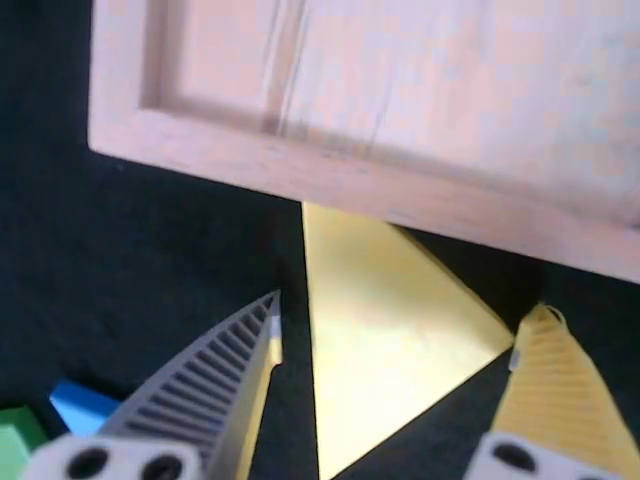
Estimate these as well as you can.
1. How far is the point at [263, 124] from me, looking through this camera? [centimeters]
9.9
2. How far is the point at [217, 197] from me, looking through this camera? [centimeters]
11.0
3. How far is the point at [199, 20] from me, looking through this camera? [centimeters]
9.2
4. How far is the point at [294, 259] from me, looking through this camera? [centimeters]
11.4
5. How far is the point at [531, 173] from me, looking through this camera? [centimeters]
9.9
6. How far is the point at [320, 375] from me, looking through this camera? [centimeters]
12.5
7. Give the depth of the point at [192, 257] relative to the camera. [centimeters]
11.7
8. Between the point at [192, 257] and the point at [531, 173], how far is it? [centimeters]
8.2
